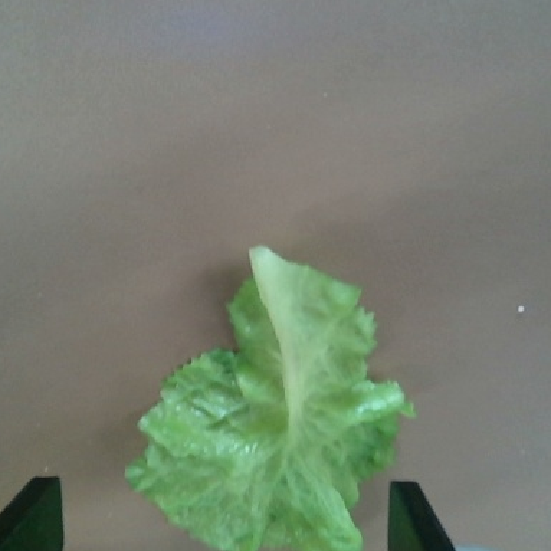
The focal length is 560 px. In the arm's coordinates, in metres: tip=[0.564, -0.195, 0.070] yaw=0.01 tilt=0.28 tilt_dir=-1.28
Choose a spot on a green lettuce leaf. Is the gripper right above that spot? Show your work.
Green lettuce leaf: at (268, 432)
Spot straight below the gripper: (224, 373)
Offset right in the picture ≈ 0.016 m
Offset up in the picture ≈ -0.022 m
Picture right, in the arm's axes = (cos(yaw), sin(yaw)) = (cos(0.01), sin(0.01)) = (1.000, 0.010)
Picture up, in the arm's axes = (-sin(yaw), cos(yaw)) = (-0.010, 1.000)
Move = offset right × picture right + offset up × picture up = 0.016 × (1.000, 0.010) + (-0.022) × (-0.010, 1.000) = (0.016, -0.022) m
Goal = tip + move = (0.564, -0.195) + (0.016, -0.022) = (0.580, -0.217) m
Distance to move = √(0.016² + (-0.022)²) = 0.027 m
Lined up (within 0.02 m)? 0.027 ≥ 0.02, so no
